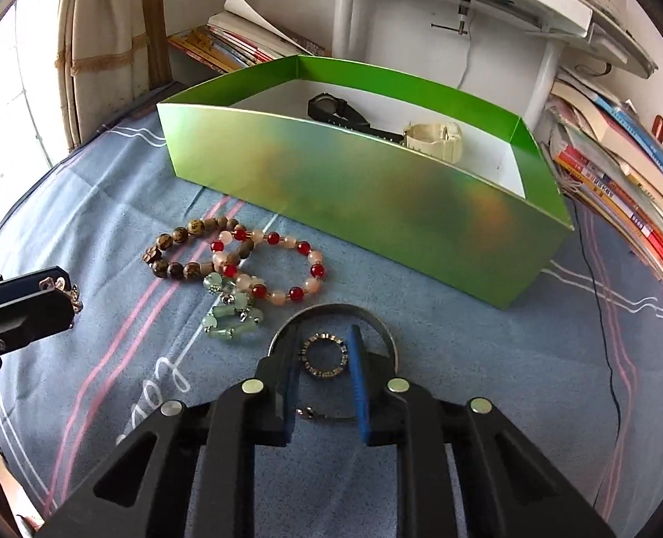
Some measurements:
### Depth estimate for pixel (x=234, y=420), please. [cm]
6.2 centimeters

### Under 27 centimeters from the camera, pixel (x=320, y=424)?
yes

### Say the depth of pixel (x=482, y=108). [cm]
21.8 centimeters

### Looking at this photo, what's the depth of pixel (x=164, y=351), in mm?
118 millimeters

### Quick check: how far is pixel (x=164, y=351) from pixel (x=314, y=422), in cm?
8.3 centimeters

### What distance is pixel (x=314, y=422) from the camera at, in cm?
10.7 centimeters

